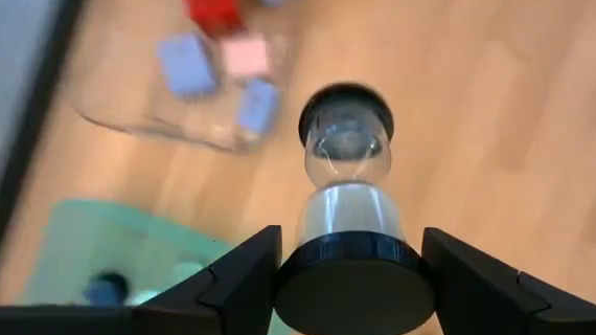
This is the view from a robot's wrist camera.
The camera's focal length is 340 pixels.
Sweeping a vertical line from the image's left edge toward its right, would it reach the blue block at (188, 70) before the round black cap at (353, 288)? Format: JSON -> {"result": "yes"}
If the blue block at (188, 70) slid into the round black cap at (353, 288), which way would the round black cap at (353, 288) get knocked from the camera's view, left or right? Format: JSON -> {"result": "right"}
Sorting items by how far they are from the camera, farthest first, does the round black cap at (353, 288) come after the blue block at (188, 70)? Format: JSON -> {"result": "yes"}
